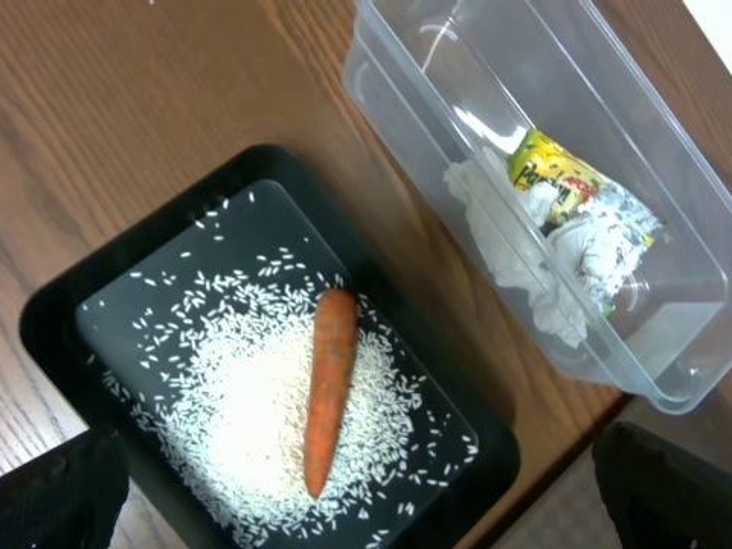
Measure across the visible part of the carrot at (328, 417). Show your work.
Real span ≈ 12.6 cm
Edge pixels: (323, 489), (339, 290)
Apparent span = √((339 - 323)² + (489 - 290)²) = 200 px
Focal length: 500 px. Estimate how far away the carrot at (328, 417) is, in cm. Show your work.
Depth = focal length · real span / apparent span = 500 · 12.6 / 200 = 31.5 cm
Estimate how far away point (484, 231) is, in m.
0.321
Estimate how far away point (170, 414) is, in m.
0.308
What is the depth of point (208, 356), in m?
0.317
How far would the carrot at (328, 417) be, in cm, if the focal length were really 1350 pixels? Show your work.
Depth = focal length · real span / apparent span = 1350 · 12.6 / 200 = 85.0 cm
